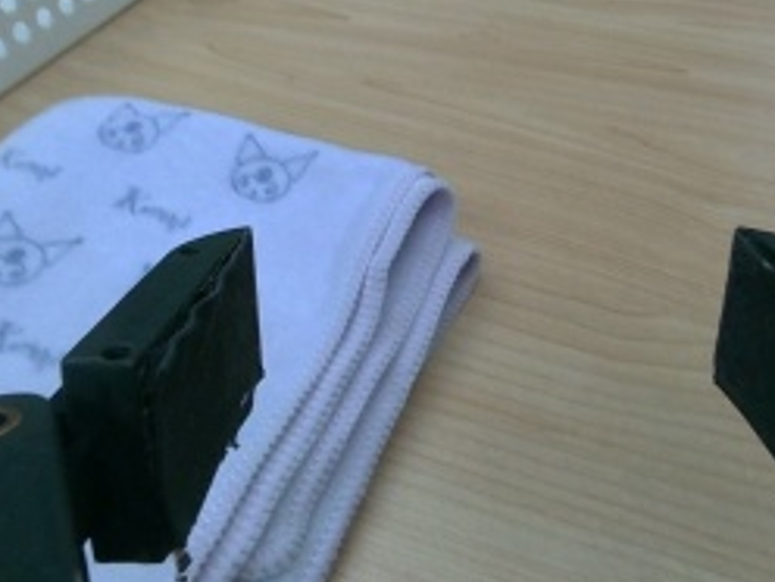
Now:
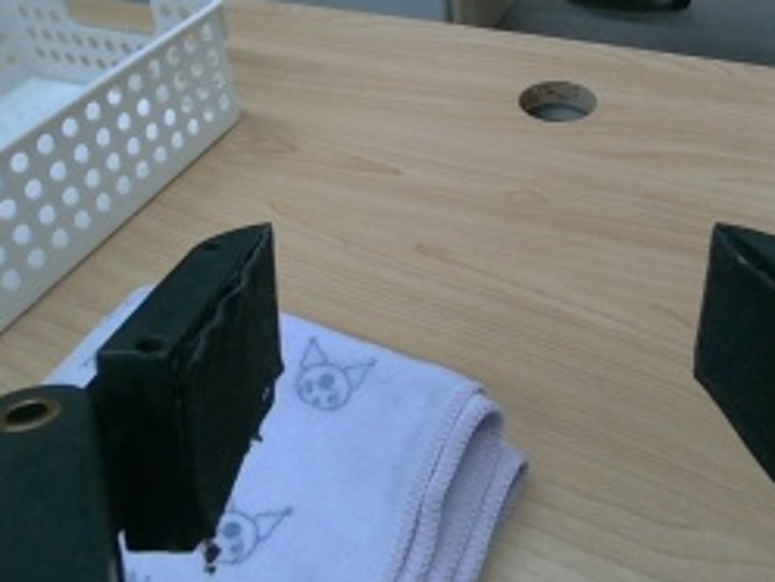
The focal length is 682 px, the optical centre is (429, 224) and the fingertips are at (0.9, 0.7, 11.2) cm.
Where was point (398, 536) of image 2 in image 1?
[340, 308]
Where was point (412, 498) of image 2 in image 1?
[355, 272]
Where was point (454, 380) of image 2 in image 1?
[400, 165]
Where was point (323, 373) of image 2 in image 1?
[260, 167]
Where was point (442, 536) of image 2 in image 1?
[387, 311]
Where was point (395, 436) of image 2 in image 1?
[337, 221]
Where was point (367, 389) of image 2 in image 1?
[308, 180]
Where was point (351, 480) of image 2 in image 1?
[290, 263]
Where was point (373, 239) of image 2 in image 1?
[319, 74]
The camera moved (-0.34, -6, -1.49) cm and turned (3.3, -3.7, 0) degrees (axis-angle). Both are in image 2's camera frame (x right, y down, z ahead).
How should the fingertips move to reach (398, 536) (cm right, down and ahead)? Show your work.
Match in image 1: (340, 308)
Lens distortion: small
Without the rotation = (340, 308) rotated by (-3.3, 3.7, 0) degrees = (384, 348)
Parallax in y = 348 - 536 = -188 px
Pixels from centre = 348 - 224 = 124 px
Depth = (focal length * move down - pixels from centre * move ahead) / parallax = (682 * (-6) - 124 * (-1.49)) / (-188) = (-4092 - (-184.76)) / (-188) = -3907.24 / (-188) = 20.8 cm
Right of the camera = (x - centre x) * depth / focal length = (398 - 429) * 20.8 / 682 = -0.9 cm
Down from the camera = (y - centre y) * depth / focal length = (536 - 224) * 20.8 / 682 = 9.5 cm
Offset = (right, down, depth) - fingertips = (-0.9, 9.5, 20.8) - (0.9, 0.7, 11.2) = (-1.8, 8.8, 9.6) cm
Between the fingers? no
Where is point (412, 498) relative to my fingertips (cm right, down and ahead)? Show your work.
Match in image 1: (355, 272)
Lens distortion: small
Without the rotation = (355, 272) rotated by (-3.3, 3.7, 0) degrees = (399, 311)
Parallax in y = 311 - 498 = -187 px
Pixels from centre = 311 - 224 = 87 px
Depth = (focal length * move down - pixels from centre * move ahead) / parallax = (682 * (-6) - 87 * (-1.49)) / (-187) = (-4092 - (-129.63)) / (-187) = -3962.37 / (-187) = 21.2 cm
Right of the camera = (x - centre x) * depth / focal length = (412 - 429) * 21.2 / 682 = -0.5 cm
Down from the camera = (y - centre y) * depth / focal length = (498 - 224) * 21.2 / 682 = 8.5 cm
Offset = (right, down, depth) - fingertips = (-0.5, 8.5, 21.2) - (0.9, 0.7, 11.2) = (-1.4, 7.8, 10.0) cm
Between the fingers? no
